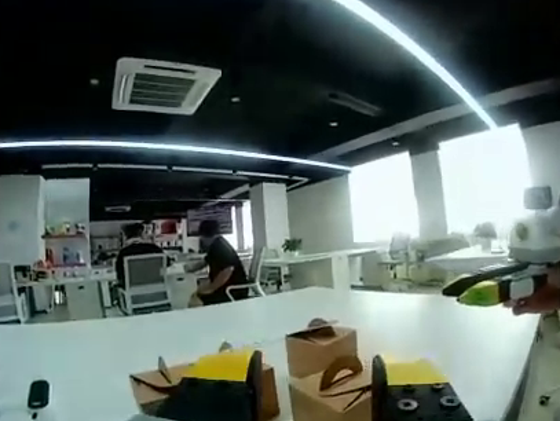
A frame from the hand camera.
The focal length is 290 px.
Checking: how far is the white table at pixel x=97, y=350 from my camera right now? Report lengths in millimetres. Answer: Approximately 605 millimetres.
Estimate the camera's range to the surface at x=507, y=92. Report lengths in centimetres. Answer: Estimated at 273.9 centimetres.
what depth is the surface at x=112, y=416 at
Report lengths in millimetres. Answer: I'd estimate 315 millimetres.
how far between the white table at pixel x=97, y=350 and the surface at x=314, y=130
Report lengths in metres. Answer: Close to 4.188 metres.
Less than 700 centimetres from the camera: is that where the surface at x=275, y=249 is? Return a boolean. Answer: true
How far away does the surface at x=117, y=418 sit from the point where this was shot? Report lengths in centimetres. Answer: About 31.0 centimetres.
